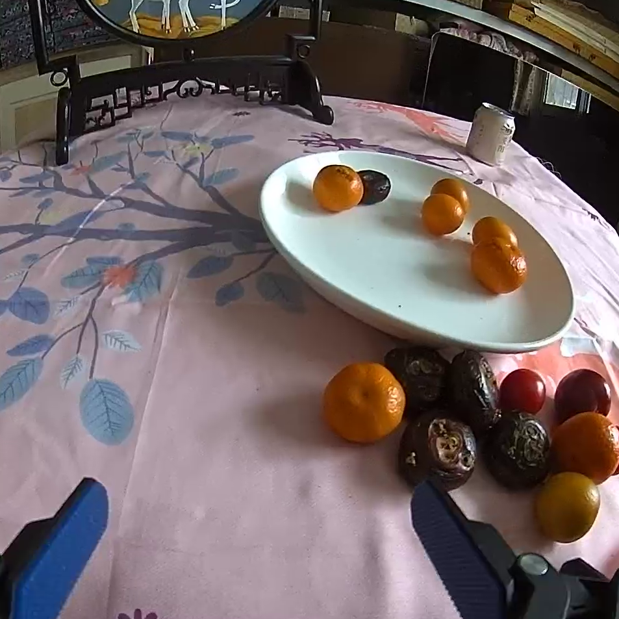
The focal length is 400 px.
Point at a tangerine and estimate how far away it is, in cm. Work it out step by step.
Pixel: (364, 401)
Endpoints: (335, 432), (392, 374)
Apparent span = √((392 - 335)² + (432 - 374)²) = 81 px
Actual span ≈ 3.8 cm
Depth = focal length · actual span / apparent span = 400 · 3.8 / 81 = 18.8 cm
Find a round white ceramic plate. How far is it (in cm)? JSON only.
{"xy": [371, 260], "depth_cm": 27.1}
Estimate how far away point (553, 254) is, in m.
0.263
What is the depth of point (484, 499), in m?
0.169
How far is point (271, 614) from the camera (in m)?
0.136
